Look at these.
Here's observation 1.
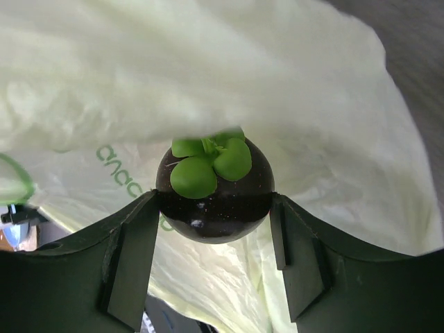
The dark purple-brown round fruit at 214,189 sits 5.0 inches from the camera.
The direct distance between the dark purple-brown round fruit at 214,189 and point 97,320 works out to 2.7 inches.
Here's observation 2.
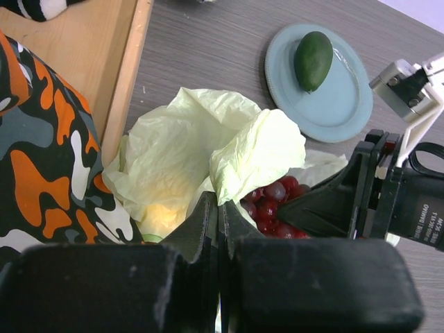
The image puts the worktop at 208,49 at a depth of 16.5 inches.
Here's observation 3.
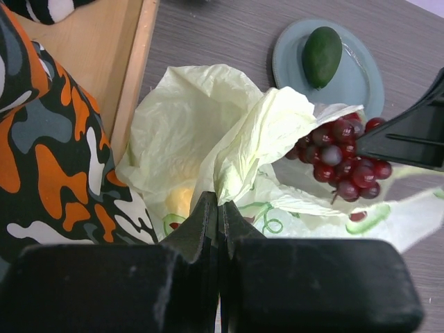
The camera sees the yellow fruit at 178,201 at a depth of 9.5 inches.
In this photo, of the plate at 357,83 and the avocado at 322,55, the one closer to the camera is the avocado.
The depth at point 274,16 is 18.2 inches.
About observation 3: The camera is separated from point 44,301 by 1.2 inches.
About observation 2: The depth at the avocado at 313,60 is 16.5 inches.
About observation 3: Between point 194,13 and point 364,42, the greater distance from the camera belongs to point 364,42.
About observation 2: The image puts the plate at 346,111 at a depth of 18.8 inches.
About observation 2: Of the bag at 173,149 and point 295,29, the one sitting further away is point 295,29.
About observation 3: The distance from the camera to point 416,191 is 19.0 inches.
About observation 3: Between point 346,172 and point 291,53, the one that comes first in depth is point 346,172.
